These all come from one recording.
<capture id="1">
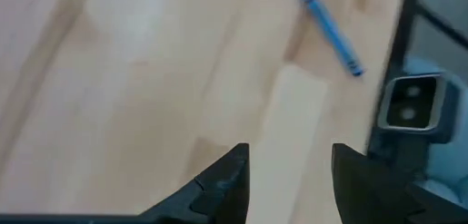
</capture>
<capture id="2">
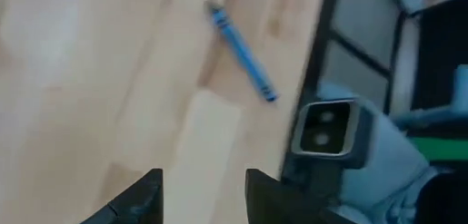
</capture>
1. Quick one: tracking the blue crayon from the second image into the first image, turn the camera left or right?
right
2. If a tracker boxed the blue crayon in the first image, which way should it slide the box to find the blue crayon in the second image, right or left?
left
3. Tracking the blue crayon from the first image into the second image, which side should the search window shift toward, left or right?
left
